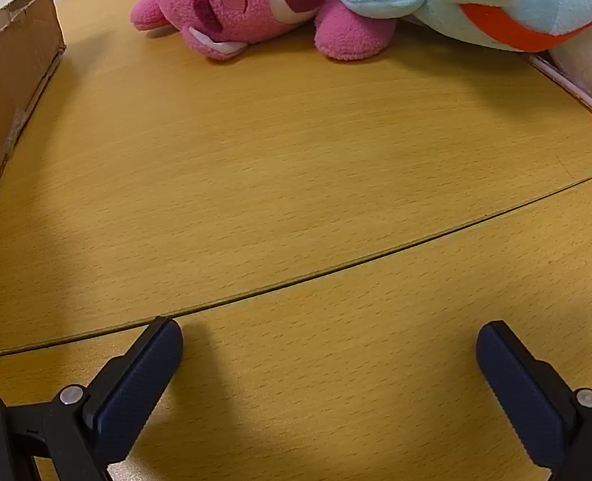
<question>Estimate depth: pixel 429,377.</question>
<answer>103 millimetres</answer>
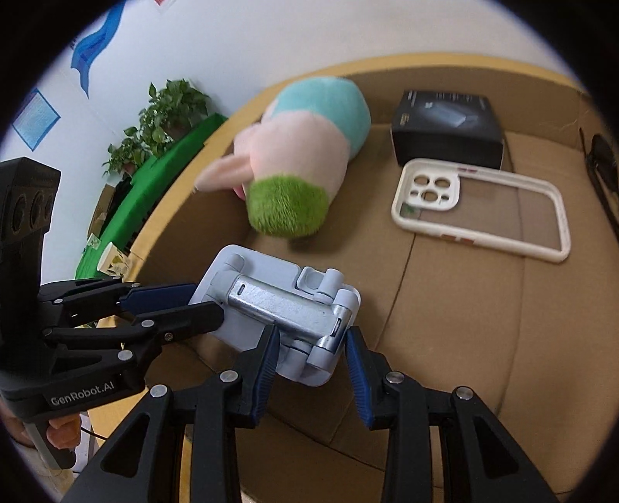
<question>Estimate depth: pixel 255,160.</question>
<answer>163 millimetres</answer>
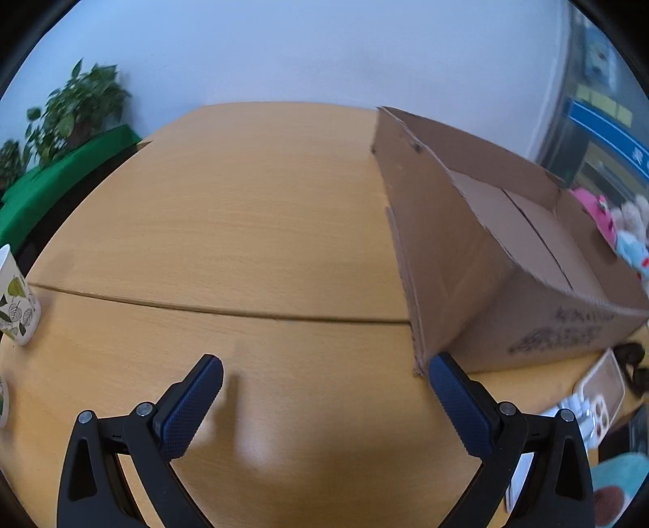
<question>Estimate depth: pixel 430,359.</question>
<answer>122 millimetres</answer>
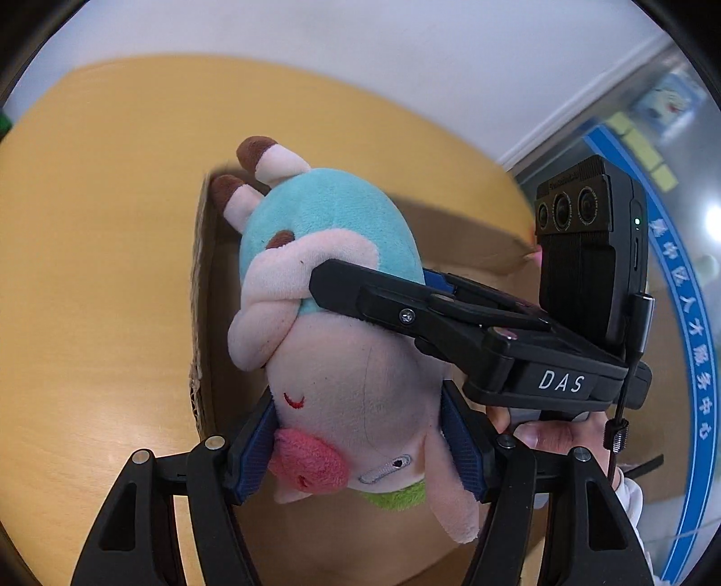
<question>Estimate depth: pixel 381,74.</question>
<answer>469 millimetres</answer>
